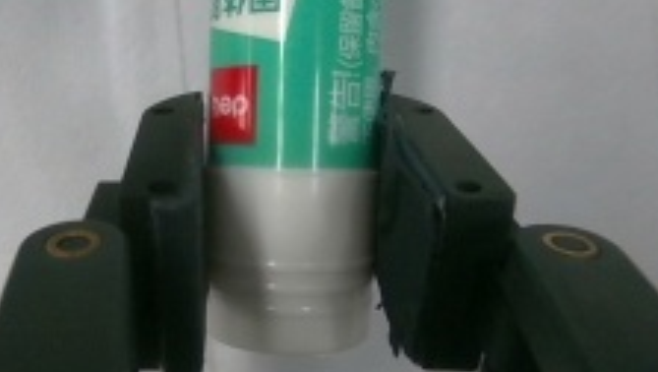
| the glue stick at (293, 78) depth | 79 millimeters |
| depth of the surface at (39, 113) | 129 millimeters |
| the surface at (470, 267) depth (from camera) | 72 millimeters |
